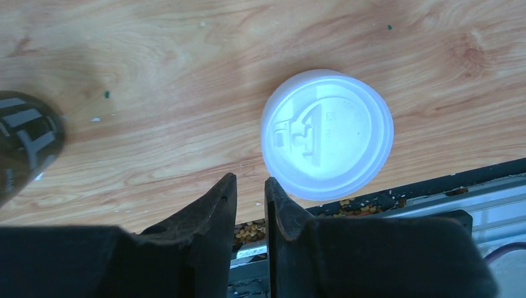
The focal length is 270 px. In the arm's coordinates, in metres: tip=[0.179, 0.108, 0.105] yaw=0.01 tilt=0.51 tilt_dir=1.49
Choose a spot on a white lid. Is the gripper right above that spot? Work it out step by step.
White lid: at (327, 131)
Where the gripper would land: (249, 130)
Error right in the picture ≈ 0.058 m
Error up in the picture ≈ 0.010 m
Picture right, in the arm's axes = (cos(yaw), sin(yaw)) = (cos(0.01), sin(0.01)) = (1.000, 0.010)
Picture up, in the arm's axes = (-sin(yaw), cos(yaw)) = (-0.010, 1.000)
Move = error right × picture right + error up × picture up = 0.058 × (1.000, 0.010) + 0.010 × (-0.010, 1.000) = (0.058, 0.011) m
New position = tip + move = (0.179, 0.108) + (0.058, 0.011) = (0.237, 0.119) m
Distance to move = √(0.058² + 0.011²) = 0.059 m
Lined up (within 0.02 m)? 0.059 ≥ 0.02, so no
